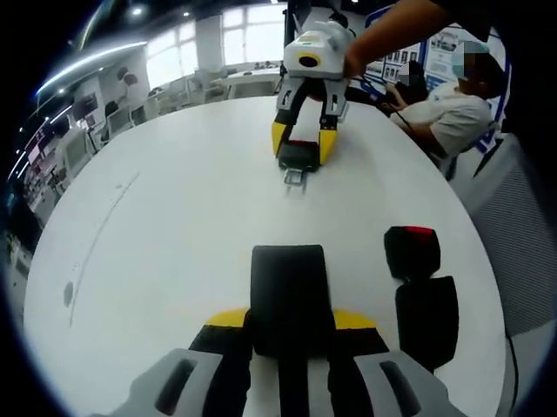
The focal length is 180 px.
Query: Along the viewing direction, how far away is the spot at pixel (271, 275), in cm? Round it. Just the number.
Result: 10
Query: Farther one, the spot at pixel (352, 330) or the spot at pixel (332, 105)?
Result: spot at pixel (332, 105)
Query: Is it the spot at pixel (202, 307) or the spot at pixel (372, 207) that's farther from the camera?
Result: spot at pixel (372, 207)
